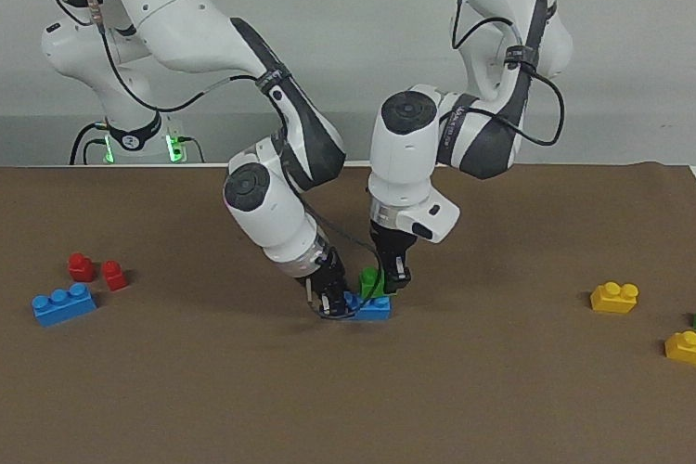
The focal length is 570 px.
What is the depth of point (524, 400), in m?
0.93
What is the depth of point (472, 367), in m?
0.97
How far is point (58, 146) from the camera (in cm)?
195.6
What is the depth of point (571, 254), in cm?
110.8
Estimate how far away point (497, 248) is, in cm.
111.3
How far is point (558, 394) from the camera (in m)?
0.94
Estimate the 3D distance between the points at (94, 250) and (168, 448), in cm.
43.3
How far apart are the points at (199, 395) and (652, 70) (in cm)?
178.4
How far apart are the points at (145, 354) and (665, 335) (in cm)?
91.0
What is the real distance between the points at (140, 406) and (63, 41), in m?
0.69
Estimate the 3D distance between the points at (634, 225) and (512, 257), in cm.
28.4
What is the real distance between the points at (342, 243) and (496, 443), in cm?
45.6
